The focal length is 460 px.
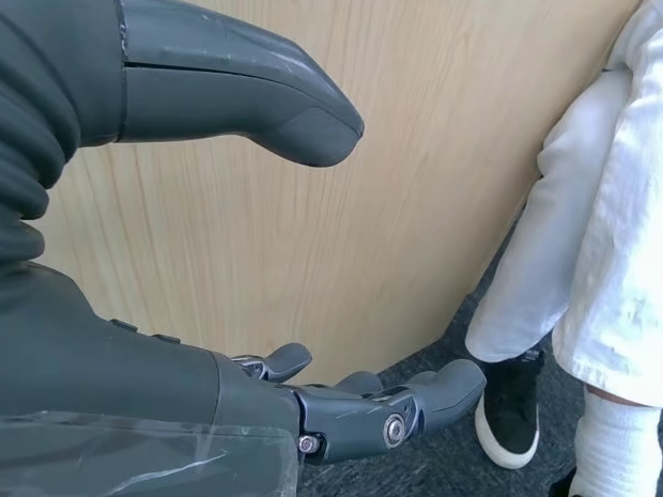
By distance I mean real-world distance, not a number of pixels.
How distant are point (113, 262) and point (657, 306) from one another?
468 mm

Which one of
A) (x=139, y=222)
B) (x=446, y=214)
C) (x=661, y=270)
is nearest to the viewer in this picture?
(x=139, y=222)

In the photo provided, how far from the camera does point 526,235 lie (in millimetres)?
626

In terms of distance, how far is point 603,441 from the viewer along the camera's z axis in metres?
0.451

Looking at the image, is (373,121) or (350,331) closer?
(373,121)

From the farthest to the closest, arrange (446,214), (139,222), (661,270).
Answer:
(446,214) > (661,270) > (139,222)

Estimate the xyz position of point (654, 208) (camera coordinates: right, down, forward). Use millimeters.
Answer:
(305, -37, 413)

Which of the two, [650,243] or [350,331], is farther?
[350,331]

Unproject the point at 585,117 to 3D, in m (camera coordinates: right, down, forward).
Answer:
(0.291, -0.151, 0.510)

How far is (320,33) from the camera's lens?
0.287m

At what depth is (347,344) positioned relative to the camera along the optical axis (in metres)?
0.683

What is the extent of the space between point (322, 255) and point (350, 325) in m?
0.201

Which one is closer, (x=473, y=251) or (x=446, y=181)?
(x=446, y=181)

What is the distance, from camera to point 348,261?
0.506 metres

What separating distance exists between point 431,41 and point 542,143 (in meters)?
0.327

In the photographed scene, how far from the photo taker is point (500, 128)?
50.6 cm

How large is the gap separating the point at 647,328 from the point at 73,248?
0.486 m

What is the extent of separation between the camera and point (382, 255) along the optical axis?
0.549 m

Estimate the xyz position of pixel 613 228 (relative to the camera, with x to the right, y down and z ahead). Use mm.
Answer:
(280, -20, 438)

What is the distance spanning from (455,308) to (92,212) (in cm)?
74.4

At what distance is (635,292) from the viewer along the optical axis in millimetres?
422

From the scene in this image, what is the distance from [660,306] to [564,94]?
10.63 inches

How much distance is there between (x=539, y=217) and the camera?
0.594 meters
